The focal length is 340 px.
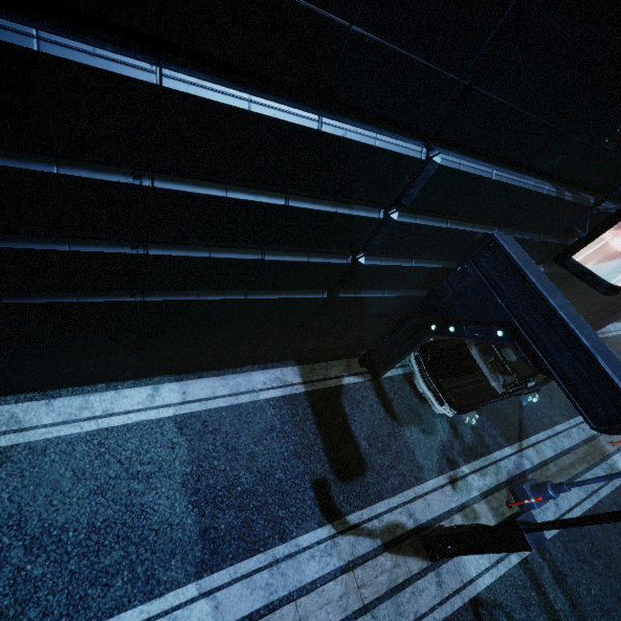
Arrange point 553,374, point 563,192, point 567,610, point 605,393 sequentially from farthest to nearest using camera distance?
point 567,610 → point 563,192 → point 553,374 → point 605,393

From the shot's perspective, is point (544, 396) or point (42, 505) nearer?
point (42, 505)

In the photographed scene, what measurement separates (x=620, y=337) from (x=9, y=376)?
25.5 metres

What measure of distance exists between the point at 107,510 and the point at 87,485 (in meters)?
0.54

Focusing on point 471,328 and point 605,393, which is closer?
point 605,393

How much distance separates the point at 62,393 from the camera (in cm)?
620

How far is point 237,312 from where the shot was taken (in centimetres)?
564

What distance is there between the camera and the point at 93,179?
3050 mm

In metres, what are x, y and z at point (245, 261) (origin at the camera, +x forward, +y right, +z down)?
(4.65, -0.91, -0.68)

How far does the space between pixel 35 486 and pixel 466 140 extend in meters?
8.24

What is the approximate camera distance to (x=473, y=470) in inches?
357

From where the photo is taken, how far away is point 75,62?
2.35 metres

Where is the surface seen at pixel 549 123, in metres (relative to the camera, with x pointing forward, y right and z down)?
(4.69, 3.31, -2.60)

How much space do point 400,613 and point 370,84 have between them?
8.63 metres

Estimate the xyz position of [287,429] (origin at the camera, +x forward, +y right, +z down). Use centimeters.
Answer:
(759, -53, 271)

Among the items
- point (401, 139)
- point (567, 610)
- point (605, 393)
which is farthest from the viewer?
point (567, 610)

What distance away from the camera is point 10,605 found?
4500mm

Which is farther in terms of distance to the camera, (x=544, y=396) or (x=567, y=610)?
(x=544, y=396)

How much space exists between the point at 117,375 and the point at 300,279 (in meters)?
4.12

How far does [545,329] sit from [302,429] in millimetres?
5211

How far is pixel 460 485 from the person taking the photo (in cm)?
862

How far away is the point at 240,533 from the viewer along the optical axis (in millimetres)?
6061

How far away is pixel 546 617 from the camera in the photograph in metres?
7.50
